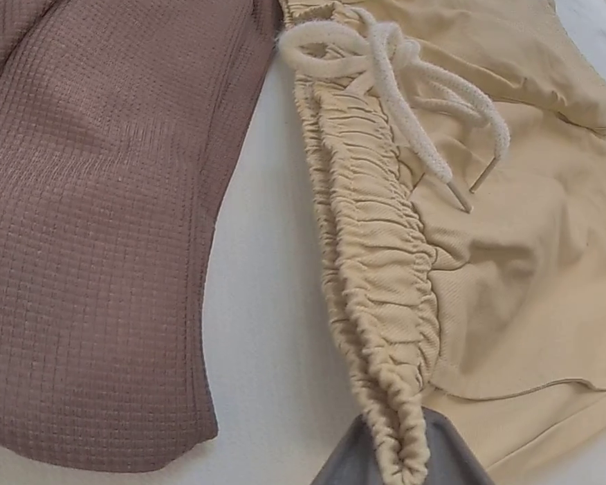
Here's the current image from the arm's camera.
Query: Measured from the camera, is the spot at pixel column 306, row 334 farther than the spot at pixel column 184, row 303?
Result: Yes
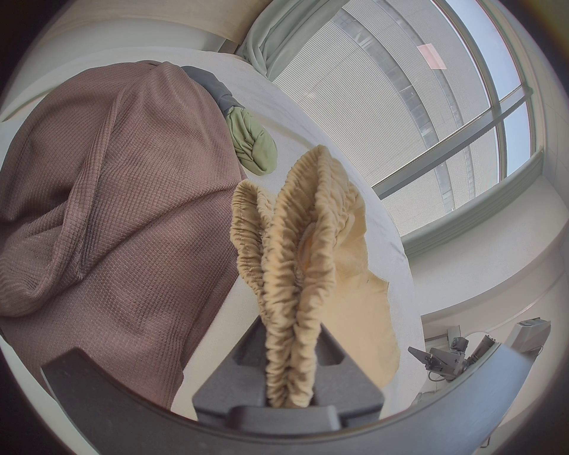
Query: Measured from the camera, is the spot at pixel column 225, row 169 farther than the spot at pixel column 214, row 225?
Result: Yes
